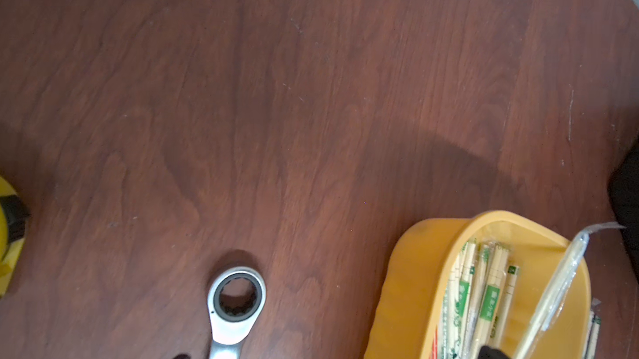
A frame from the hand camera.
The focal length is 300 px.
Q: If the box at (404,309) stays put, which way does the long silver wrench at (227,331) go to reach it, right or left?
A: Right.
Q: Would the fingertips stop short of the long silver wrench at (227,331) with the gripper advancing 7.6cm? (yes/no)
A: No.
